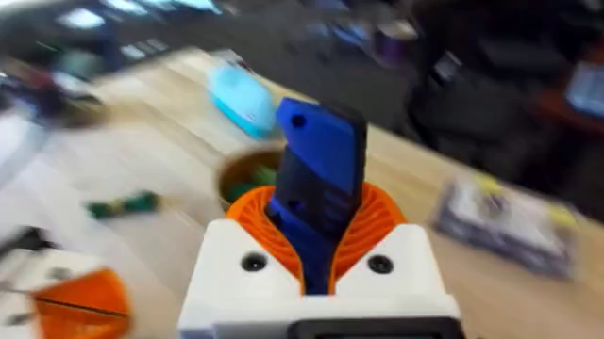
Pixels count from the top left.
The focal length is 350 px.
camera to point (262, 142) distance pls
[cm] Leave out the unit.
68.2
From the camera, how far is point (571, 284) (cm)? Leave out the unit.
47.3
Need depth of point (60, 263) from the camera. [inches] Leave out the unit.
17.9
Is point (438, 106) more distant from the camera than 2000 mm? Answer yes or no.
No.
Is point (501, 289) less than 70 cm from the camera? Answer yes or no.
Yes.
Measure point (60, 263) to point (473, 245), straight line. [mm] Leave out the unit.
576
